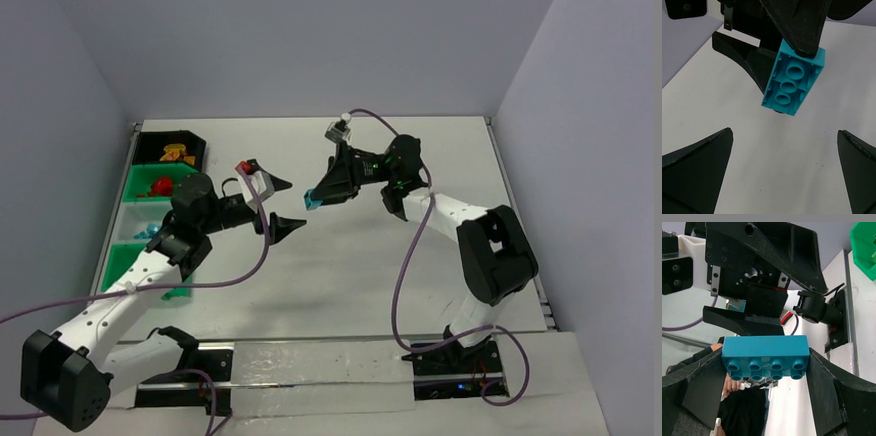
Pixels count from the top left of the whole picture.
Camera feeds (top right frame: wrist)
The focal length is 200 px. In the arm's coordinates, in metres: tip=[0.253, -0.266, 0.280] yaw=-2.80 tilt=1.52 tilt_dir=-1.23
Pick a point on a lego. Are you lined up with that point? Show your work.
Lego: at (792, 85)
Going straight down, the gripper lands at: (806, 204)
Offset right in the image ≈ 0.009 m (as if seen from straight overhead; perspective puts the point's pixel left of the landing spot)
Offset up in the image ≈ 0.031 m
Image right, in the arm's axes = (cos(yaw), sin(yaw)) = (cos(-2.80), sin(-2.80)) = (-0.942, -0.335)
Image up, in the arm's axes = (-sin(yaw), cos(yaw)) = (0.335, -0.942)
Move = offset right · image right + offset up · image up = 0.009 · (-0.942, -0.335) + 0.031 · (0.335, -0.942) = (0.002, -0.032) m
Target = tip + move = (0.253, -0.266) + (0.002, -0.032) = (0.255, -0.298) m
Distance to move = √(0.002² + (-0.032)²) = 0.032 m
Lined up (within 0.02 m)? 0.032 ≥ 0.02, so no
